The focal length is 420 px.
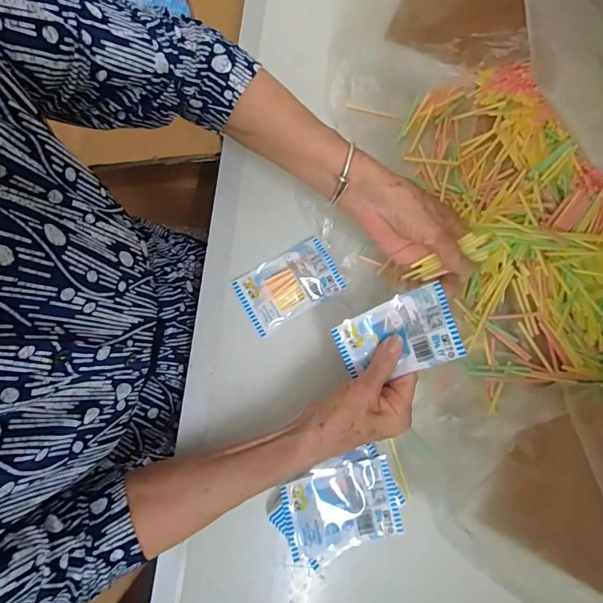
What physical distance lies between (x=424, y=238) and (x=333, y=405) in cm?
16.0

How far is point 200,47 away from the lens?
0.34 meters

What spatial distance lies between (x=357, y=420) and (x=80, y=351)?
21.0 centimetres

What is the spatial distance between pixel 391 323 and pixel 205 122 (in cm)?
25.6

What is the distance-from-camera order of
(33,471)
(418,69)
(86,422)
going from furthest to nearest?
(418,69) > (86,422) > (33,471)

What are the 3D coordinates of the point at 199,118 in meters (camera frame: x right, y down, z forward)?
(-0.096, -0.173, 0.388)

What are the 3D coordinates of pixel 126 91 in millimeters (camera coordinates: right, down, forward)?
(-136, -164, 320)

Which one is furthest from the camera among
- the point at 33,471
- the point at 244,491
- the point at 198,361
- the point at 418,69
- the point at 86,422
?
the point at 418,69

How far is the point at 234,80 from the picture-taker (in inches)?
13.58

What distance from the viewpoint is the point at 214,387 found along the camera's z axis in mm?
417

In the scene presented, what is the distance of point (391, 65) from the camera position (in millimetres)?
489

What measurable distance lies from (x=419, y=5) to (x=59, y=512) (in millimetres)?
552

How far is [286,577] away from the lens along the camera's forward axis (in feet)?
1.32

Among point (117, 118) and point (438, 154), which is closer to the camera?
point (117, 118)

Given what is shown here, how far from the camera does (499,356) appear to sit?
456 mm

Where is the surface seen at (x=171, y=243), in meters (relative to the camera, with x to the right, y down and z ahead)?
(-0.171, -0.078, 0.553)

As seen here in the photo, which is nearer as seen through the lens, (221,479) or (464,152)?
(221,479)

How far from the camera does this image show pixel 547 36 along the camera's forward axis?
205mm

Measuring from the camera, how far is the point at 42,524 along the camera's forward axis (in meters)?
0.31

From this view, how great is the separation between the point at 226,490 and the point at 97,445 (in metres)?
0.11

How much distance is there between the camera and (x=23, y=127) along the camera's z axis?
0.24 meters

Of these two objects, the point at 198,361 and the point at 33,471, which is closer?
the point at 33,471

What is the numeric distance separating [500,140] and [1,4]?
47.9cm
